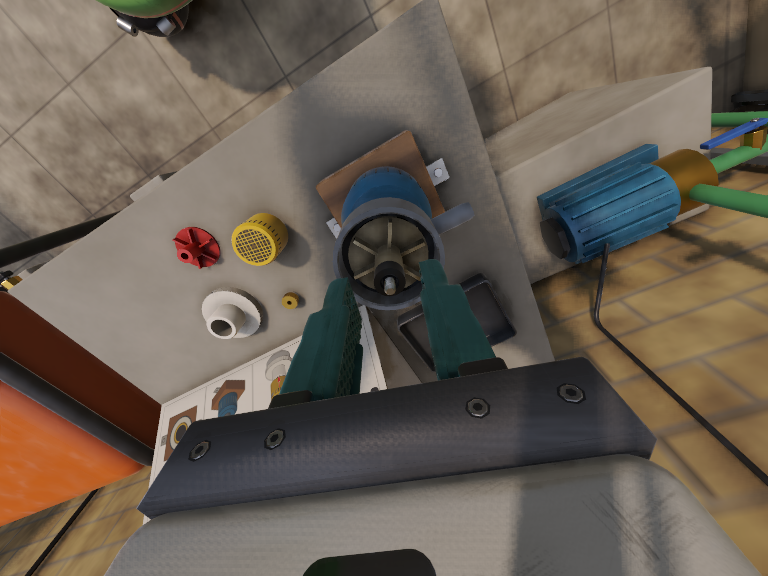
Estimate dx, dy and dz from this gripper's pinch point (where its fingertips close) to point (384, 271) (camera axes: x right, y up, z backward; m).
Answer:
(-0.002, 0.011, -0.005)

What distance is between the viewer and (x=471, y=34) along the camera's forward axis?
2.751 ft

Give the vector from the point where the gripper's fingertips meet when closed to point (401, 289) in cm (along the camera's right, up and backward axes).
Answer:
(0.7, 0.1, -1.1)

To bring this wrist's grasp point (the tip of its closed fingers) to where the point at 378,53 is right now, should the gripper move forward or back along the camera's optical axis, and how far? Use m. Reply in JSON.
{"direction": "forward", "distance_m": 0.123}

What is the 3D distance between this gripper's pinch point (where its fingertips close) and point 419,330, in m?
0.292

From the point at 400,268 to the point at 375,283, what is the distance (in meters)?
0.017

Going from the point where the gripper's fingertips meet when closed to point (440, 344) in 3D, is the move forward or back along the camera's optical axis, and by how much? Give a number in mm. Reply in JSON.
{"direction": "back", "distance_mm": 63}

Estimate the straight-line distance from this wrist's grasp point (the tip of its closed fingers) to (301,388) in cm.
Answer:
7.8

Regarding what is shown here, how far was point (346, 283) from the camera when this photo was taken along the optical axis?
0.467 ft

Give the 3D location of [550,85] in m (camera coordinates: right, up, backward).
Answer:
(0.520, 0.632, -0.900)

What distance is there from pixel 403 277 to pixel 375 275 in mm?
16

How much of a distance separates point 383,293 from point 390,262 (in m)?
0.018

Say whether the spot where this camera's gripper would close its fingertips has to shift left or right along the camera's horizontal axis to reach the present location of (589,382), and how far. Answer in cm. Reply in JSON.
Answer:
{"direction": "right", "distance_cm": 3.8}

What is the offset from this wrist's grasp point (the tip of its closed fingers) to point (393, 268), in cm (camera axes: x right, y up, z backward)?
(0.3, 1.3, -0.5)

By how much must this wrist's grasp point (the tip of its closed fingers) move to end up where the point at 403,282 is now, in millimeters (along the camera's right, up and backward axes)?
(8, 5, -9)

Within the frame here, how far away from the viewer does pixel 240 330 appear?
0.422 meters

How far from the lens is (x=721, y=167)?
1.651ft

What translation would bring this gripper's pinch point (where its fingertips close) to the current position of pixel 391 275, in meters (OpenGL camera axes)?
(0.002, 0.009, -0.009)

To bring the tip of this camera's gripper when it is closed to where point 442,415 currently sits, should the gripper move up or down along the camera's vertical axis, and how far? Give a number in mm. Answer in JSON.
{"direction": "down", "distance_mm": 23}

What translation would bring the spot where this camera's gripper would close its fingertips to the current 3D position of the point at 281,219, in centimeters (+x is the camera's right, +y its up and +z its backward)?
(-12.9, 8.6, -20.1)
